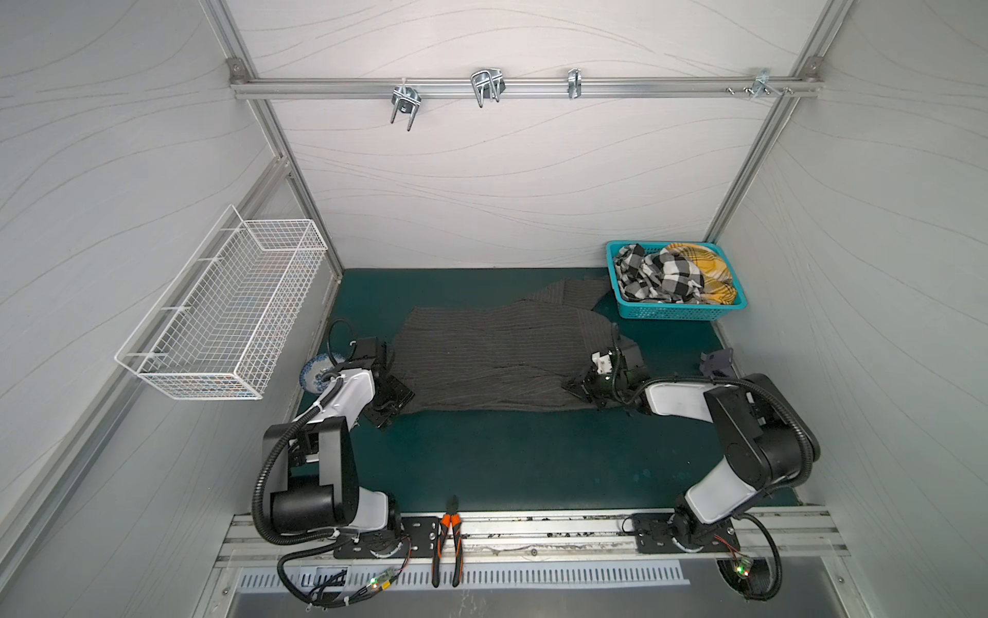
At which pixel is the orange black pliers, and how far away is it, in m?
(452, 519), 0.763 m
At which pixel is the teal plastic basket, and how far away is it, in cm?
(632, 309), 105.7 cm
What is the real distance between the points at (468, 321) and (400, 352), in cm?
21.0
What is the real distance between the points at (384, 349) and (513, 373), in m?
0.338
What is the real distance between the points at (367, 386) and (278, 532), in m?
0.234
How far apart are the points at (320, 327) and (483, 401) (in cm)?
59.0
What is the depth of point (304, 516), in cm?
42.7
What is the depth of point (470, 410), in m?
0.921
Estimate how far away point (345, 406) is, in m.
0.528
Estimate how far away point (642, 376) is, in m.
0.766
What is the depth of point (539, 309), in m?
1.106
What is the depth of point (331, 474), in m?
0.440
